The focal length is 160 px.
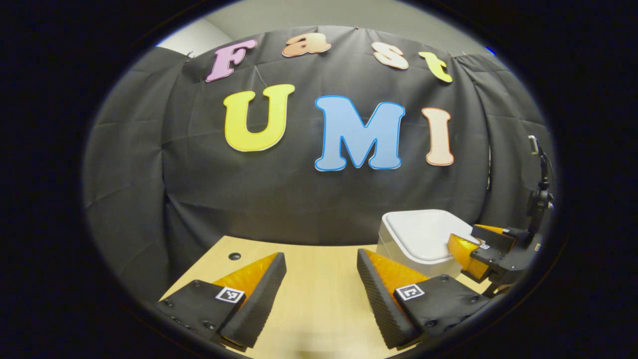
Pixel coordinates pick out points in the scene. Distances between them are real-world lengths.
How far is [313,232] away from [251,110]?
2.083 feet

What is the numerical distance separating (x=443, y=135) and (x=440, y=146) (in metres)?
0.072

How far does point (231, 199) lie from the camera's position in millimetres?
616

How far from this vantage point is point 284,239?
652mm

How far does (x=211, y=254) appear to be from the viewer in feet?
1.735

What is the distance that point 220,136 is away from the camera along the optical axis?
0.568m

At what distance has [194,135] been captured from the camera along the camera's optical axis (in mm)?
564

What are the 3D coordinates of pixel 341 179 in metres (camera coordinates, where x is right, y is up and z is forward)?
(0.085, 0.023, 0.588)

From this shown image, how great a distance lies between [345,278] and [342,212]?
0.957ft

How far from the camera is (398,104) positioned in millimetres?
532

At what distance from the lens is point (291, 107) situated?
548 mm

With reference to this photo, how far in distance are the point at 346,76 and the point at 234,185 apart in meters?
0.706

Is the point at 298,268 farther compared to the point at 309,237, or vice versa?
the point at 309,237

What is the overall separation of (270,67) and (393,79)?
558 mm

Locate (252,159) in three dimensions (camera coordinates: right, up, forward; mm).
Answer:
(-259, 112, 585)

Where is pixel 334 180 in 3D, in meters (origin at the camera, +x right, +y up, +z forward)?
(0.059, 0.017, 0.589)

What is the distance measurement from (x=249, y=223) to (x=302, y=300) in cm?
43.3

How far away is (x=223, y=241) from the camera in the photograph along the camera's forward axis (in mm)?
643

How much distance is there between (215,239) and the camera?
0.682 meters
